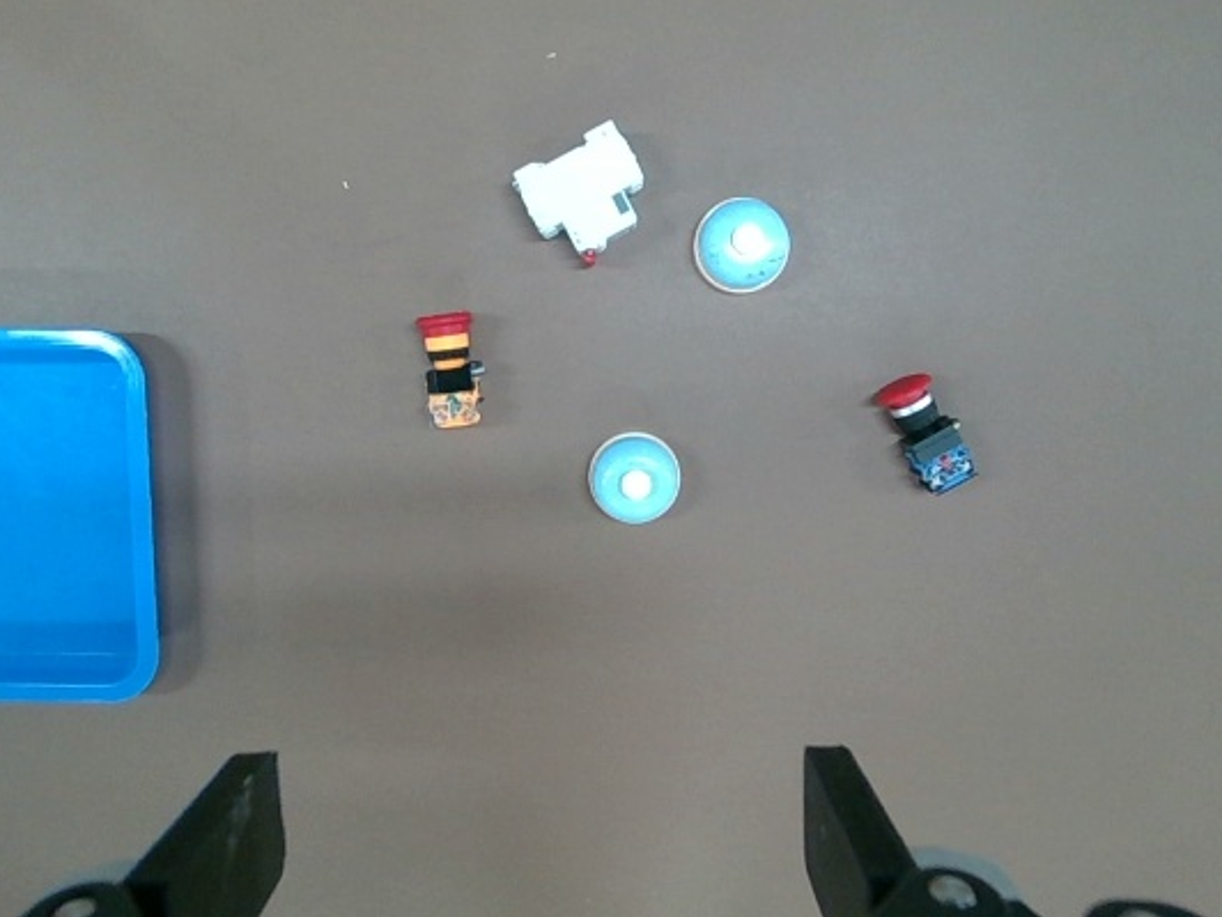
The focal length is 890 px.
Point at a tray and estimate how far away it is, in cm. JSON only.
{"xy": [5, 444], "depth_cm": 63.6}
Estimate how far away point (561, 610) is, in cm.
64.2
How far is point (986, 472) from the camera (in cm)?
62.5
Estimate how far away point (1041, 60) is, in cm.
59.4
